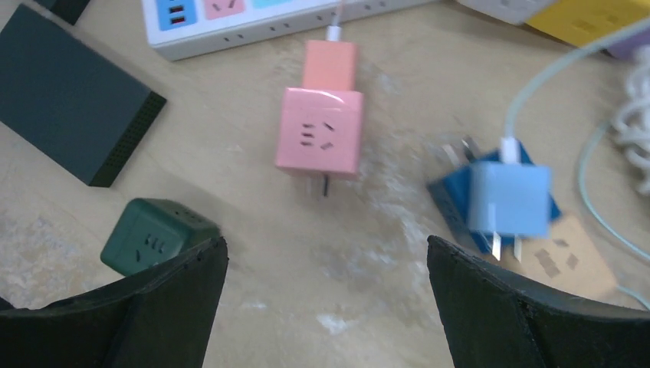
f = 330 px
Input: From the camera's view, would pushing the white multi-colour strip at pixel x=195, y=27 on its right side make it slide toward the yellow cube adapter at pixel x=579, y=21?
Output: no
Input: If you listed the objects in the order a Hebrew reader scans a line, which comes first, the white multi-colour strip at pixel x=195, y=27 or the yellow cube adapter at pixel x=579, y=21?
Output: the yellow cube adapter
